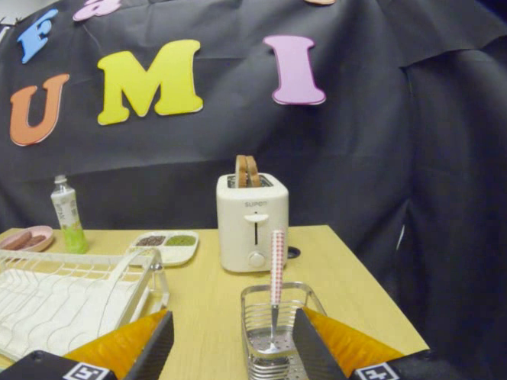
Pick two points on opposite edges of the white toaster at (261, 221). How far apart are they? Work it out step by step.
Physical span ≈ 12.9 cm
Opposite edges: (218, 224), (288, 220)
Apparent span = √((288 − 218)² + (224 − 220)²) = 70 px
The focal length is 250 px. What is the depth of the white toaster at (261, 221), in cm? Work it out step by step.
Distance = focal length × physical span ÷ apparent span = 250 × 12.9 ÷ 70 = 46.1 cm
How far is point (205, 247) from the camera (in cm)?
62.5
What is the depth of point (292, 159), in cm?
73.2
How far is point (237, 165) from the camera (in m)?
0.529
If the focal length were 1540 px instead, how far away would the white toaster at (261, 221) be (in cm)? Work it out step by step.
Distance = focal length × physical span ÷ apparent span = 1540 × 12.9 ÷ 70 = 283.8 cm
